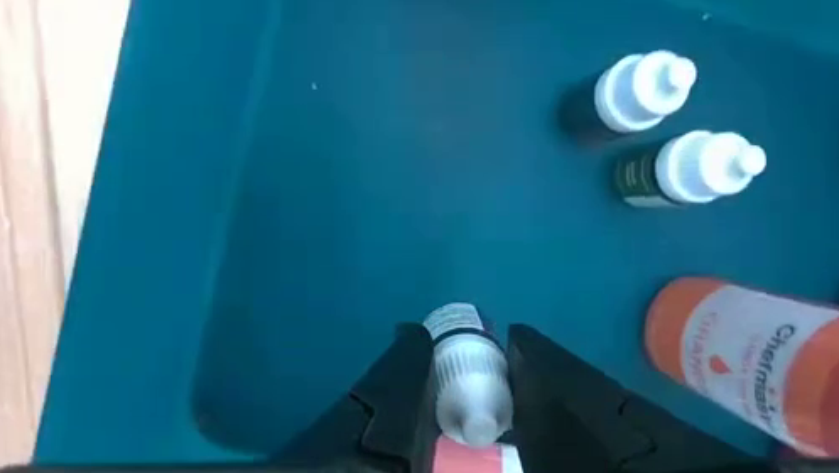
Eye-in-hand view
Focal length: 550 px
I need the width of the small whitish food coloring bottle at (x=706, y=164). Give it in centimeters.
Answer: 1.8cm
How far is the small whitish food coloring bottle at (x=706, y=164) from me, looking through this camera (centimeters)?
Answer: 13.2cm
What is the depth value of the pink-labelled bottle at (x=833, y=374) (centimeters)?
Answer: 11.1cm
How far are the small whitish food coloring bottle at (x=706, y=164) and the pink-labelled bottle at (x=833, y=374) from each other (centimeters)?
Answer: 5.3cm
